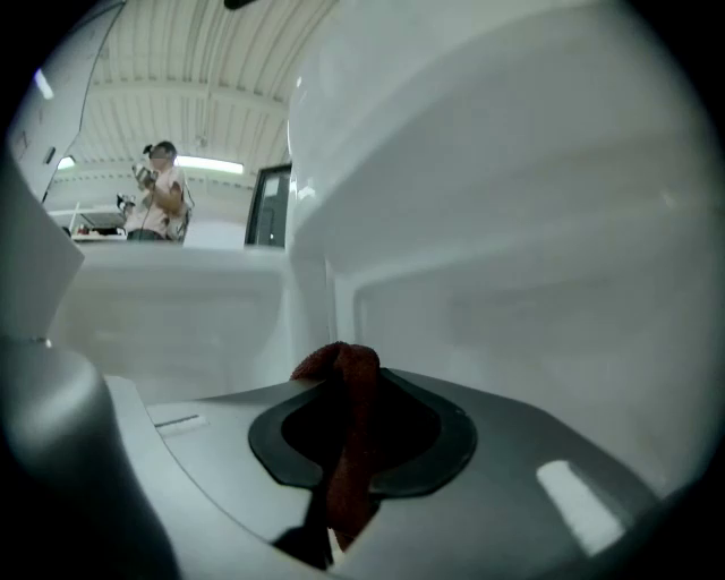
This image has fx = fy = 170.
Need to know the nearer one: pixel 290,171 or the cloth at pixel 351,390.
the cloth at pixel 351,390

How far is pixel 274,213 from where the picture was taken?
66.3 centimetres

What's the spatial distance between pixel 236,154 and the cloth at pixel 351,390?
372.7 centimetres

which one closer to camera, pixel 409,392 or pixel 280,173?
pixel 409,392

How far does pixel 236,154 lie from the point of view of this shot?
205.1 centimetres

